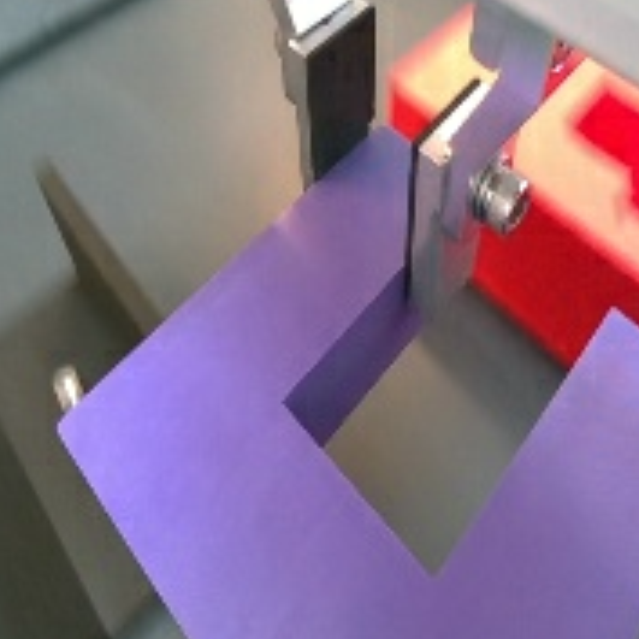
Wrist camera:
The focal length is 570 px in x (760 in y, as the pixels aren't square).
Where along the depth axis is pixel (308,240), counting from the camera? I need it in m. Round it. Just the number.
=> 0.15
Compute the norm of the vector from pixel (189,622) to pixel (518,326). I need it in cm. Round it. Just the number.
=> 18
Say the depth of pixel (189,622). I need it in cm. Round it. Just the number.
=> 10
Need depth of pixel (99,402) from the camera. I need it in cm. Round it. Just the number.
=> 12
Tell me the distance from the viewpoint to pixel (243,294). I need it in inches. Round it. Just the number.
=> 5
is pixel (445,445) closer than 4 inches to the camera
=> no
